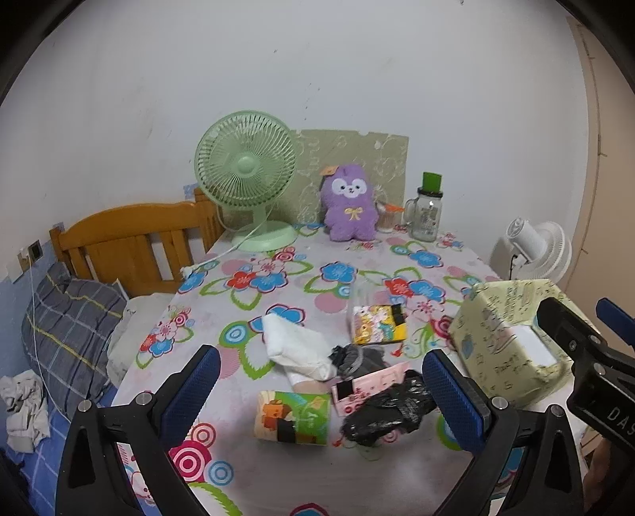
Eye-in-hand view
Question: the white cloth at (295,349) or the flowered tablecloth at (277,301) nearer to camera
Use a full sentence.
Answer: In this photo, of the white cloth at (295,349) and the flowered tablecloth at (277,301), the one closer to the camera is the white cloth.

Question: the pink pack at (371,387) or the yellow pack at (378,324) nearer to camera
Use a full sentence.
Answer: In this photo, of the pink pack at (371,387) and the yellow pack at (378,324), the one closer to the camera is the pink pack.

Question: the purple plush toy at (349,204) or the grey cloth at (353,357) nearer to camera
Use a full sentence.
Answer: In this photo, of the purple plush toy at (349,204) and the grey cloth at (353,357), the one closer to the camera is the grey cloth.

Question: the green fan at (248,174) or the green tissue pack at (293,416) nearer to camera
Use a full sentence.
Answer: In this photo, of the green fan at (248,174) and the green tissue pack at (293,416), the one closer to the camera is the green tissue pack.

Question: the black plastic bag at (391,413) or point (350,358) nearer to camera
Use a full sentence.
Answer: In this photo, of the black plastic bag at (391,413) and point (350,358), the one closer to the camera is the black plastic bag at (391,413).

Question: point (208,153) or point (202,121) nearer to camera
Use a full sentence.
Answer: In this photo, of point (208,153) and point (202,121), the one closer to the camera is point (208,153).

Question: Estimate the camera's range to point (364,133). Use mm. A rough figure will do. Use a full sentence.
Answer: Point (364,133) sits 599 mm from the camera.

